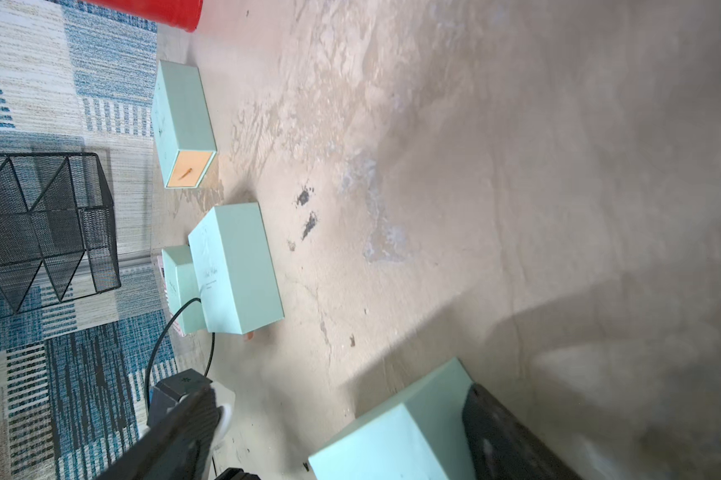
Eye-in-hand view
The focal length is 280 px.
<question>What forward distance along the tool axis separates the fingertips from the box at (181, 122)? [meters] Number only.</question>
<answer>0.232</answer>
<question>Camera frame question: should the TCP go up or down to point at the box at (181, 122)?</question>
<answer>up</answer>
<question>left/right distance from the fingertips to the box at (181, 122)
[meters] Number only. Count left as positive.</question>
<answer>0.157</answer>
